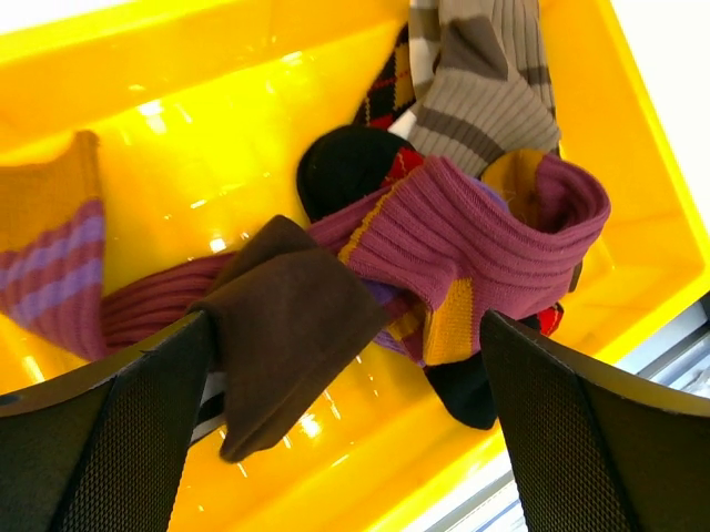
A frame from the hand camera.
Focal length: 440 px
> I'd like the distance from the camera to the spot at pixel (556, 153).
A. 25.5 centimeters B. 36.7 centimeters
A.
> Give me the depth of the spot at pixel (327, 194).
A. 13.3 centimeters B. 22.5 centimeters
B.
> In this image, which is closer: the spot at pixel (482, 493) or the spot at pixel (246, 473)?
A. the spot at pixel (482, 493) B. the spot at pixel (246, 473)
B.
> How much distance separates the camera from the spot at pixel (629, 334)?
A. 7.1 centimeters B. 10.6 centimeters C. 23.3 centimeters D. 15.7 centimeters
C.
> Who's closer to the camera, the spot at pixel (499, 317) or the spot at pixel (382, 376)?
A. the spot at pixel (382, 376) B. the spot at pixel (499, 317)
B.
> Work out how far the spot at pixel (382, 376) is from the spot at pixel (556, 153).
A. 16.5 centimeters B. 29.0 centimeters
A.
> Estimate the real-world distance between the spot at pixel (327, 194) and the spot at pixel (629, 334).
A. 17.9 centimeters B. 8.2 centimeters C. 38.9 centimeters
A.
